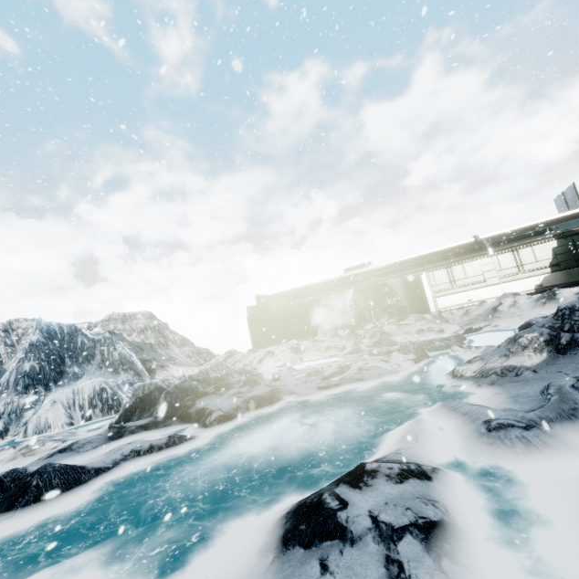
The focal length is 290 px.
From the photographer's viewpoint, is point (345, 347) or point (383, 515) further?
point (345, 347)

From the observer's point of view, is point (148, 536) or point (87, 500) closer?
point (148, 536)

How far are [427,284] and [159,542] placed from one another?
64.4 ft

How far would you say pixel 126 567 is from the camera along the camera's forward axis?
260 centimetres

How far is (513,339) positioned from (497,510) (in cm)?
458

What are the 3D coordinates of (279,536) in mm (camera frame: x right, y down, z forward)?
(-72, 1891, 2226)

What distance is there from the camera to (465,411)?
12.6 ft

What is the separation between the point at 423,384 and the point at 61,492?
6.54m

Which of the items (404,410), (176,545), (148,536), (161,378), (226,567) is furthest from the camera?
(161,378)

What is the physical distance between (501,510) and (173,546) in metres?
2.94

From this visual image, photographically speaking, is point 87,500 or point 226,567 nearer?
point 226,567

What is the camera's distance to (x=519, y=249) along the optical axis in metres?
17.2

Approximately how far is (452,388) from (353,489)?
396 cm

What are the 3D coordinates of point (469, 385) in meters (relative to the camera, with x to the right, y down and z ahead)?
(3.18, 1.71, 5.14)

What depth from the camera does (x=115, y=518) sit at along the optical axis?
3.71 metres

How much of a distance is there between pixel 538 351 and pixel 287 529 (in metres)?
5.01

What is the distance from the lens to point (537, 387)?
4.04 meters

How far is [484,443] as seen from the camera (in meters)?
3.01

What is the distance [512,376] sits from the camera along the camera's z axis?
473cm

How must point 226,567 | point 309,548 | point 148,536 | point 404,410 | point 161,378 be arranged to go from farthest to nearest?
point 161,378 → point 404,410 → point 148,536 → point 226,567 → point 309,548

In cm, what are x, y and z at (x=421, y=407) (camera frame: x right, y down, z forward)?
(221, 199, 487)

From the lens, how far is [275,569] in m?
1.92

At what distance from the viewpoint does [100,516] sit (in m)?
3.79
